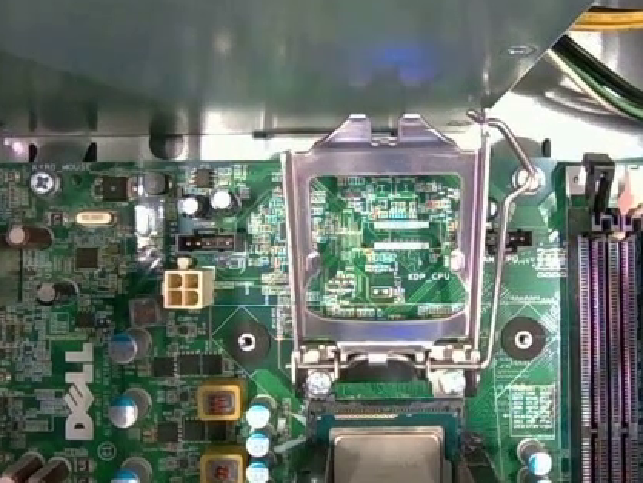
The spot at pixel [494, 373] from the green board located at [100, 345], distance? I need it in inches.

4.3 inches

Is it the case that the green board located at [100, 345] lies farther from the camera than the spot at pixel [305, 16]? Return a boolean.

True

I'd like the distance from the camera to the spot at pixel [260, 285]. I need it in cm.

16.9 centimeters

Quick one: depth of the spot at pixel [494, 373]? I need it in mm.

165 millimeters

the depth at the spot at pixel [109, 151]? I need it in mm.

179 millimeters

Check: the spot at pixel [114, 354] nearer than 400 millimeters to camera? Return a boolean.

True

